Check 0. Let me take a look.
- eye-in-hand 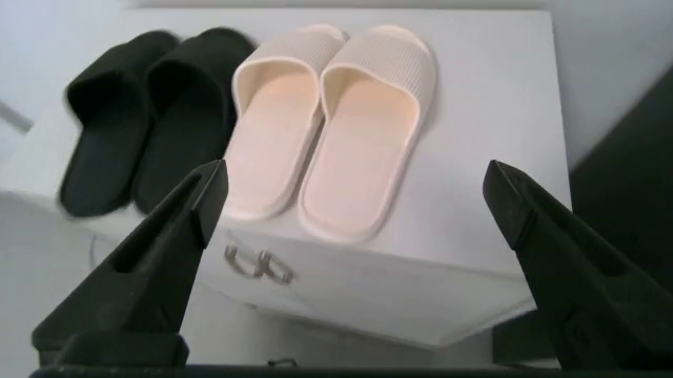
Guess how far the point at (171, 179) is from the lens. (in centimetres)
approximately 36.3 cm
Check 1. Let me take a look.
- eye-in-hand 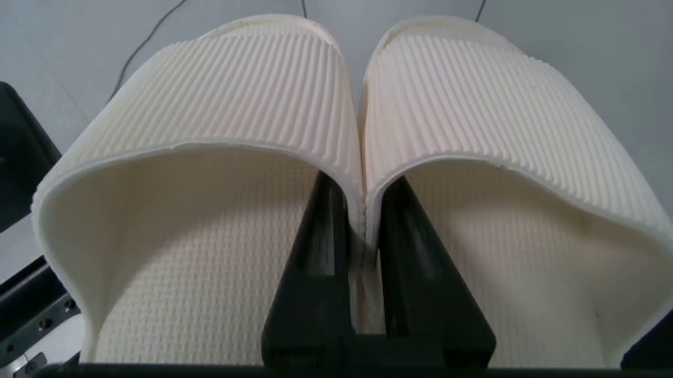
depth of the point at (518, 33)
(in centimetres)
approximately 38.2 cm
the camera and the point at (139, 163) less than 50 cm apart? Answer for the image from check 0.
yes
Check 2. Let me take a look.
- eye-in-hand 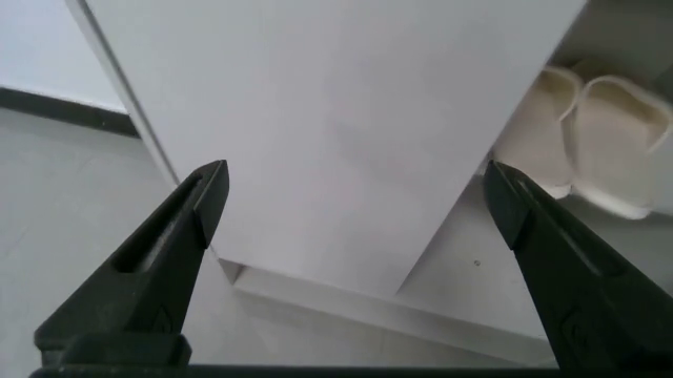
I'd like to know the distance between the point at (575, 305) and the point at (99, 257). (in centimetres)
approximately 67.0 cm
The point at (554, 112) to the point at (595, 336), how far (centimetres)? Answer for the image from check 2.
approximately 28.8 cm
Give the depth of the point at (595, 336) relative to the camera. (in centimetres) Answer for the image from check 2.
approximately 7.3 cm
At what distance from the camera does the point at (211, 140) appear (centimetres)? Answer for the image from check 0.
approximately 37.2 cm
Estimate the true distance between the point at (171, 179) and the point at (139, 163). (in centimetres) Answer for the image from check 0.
approximately 5.4 cm
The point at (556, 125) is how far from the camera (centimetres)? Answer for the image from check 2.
approximately 29.9 cm
